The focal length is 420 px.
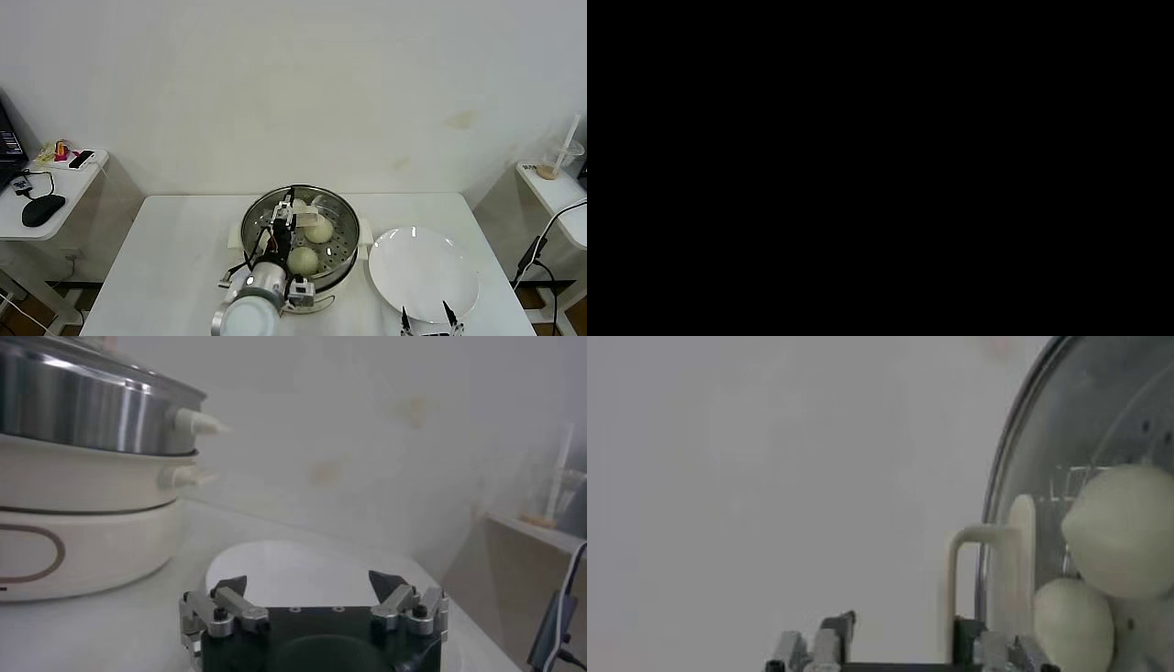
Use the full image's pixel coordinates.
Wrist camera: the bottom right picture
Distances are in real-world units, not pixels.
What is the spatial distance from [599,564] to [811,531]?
25.6cm

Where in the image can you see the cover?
(1036,426)

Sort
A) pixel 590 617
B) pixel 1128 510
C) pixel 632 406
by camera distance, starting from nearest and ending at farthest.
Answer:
pixel 1128 510
pixel 590 617
pixel 632 406

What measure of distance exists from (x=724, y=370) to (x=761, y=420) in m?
0.081

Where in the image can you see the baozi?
[1127, 531]

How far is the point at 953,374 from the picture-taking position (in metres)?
0.554

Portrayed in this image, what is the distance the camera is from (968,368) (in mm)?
556

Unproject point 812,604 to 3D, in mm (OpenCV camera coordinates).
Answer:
(-83, 123, 507)

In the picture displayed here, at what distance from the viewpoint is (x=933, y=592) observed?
517 mm

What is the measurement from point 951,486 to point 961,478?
15 mm

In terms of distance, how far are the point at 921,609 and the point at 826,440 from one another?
243 millimetres

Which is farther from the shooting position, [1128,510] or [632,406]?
[632,406]

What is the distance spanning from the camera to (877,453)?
535 millimetres

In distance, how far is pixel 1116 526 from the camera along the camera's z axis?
0.730 feet

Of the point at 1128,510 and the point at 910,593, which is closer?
the point at 1128,510

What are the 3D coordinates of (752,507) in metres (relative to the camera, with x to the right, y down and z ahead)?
(-0.158, 0.005, 0.518)

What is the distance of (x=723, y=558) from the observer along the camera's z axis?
510 millimetres

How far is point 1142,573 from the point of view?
0.223 m

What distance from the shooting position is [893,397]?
54.5 centimetres
